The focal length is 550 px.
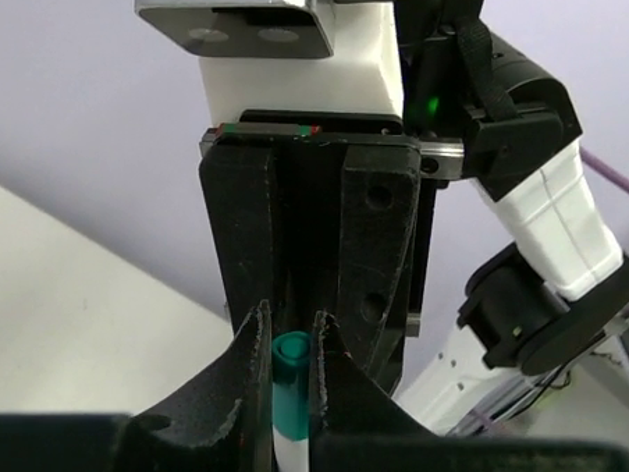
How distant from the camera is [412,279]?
7.92 inches

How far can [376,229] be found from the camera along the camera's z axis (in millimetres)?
152

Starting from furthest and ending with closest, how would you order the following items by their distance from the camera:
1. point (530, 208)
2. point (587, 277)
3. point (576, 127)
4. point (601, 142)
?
point (601, 142) → point (587, 277) → point (530, 208) → point (576, 127)

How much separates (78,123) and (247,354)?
0.76 m

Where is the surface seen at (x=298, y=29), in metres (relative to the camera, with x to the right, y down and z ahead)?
(-0.004, -0.049, 0.131)

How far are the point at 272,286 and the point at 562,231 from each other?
269mm

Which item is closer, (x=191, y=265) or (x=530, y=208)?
(x=530, y=208)

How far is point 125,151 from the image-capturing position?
78.2 centimetres

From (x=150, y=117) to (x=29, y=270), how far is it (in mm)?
257

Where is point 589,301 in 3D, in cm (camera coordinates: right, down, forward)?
(21.4, 5.1, 41.7)

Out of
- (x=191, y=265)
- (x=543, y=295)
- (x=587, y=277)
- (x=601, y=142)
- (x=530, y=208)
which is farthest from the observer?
(x=191, y=265)

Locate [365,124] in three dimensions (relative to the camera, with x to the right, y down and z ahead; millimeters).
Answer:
(15, -33, 162)

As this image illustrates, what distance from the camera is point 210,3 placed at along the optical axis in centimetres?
11.8

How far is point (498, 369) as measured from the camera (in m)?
0.47

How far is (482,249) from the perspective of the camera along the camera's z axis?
80.9cm

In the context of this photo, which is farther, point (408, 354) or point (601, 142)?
point (408, 354)

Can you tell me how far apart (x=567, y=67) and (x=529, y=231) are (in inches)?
17.65

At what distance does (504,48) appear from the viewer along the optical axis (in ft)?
0.86

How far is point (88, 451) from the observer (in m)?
0.03

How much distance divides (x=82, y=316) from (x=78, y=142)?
25.9 cm

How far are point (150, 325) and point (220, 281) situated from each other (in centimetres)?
15.6

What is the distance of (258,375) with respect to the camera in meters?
0.10

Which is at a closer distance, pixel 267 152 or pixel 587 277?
pixel 267 152
